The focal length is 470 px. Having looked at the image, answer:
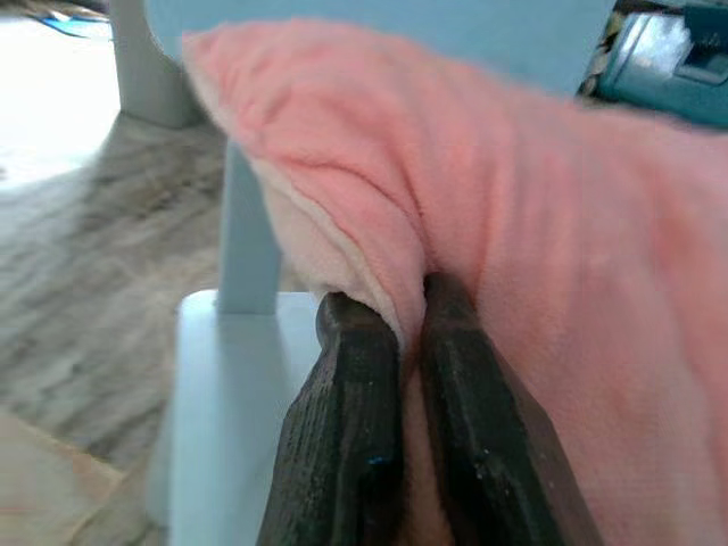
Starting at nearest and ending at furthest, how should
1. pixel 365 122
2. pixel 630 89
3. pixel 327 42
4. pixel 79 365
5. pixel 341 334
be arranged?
pixel 341 334, pixel 365 122, pixel 327 42, pixel 79 365, pixel 630 89

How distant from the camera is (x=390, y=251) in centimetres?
8.2

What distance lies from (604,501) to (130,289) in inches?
34.68

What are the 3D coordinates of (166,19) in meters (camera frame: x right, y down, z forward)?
(-0.122, -0.154, 0.276)

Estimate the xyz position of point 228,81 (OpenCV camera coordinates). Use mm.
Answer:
(-44, -61, 145)

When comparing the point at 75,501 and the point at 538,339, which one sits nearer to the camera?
the point at 538,339

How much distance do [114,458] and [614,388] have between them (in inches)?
25.08

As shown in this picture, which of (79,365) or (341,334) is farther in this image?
(79,365)

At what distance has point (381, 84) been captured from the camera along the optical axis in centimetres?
11.0

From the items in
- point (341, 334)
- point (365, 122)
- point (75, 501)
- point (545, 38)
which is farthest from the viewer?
point (75, 501)

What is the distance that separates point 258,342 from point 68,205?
2.709 feet

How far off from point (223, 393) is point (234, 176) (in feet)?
0.499

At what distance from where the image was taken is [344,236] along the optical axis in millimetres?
84

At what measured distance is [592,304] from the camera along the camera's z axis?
0.320ft

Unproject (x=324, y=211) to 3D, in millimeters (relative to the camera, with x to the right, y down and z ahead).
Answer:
(-8, -12, 89)

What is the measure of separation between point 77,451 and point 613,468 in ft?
2.152

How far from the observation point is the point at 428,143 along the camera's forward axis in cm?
10.0

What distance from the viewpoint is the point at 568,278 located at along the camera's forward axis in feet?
0.316

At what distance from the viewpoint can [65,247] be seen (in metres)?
0.859

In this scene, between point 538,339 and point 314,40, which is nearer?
point 538,339

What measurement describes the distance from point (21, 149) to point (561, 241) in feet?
4.376

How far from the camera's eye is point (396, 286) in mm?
79

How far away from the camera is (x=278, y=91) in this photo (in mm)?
116
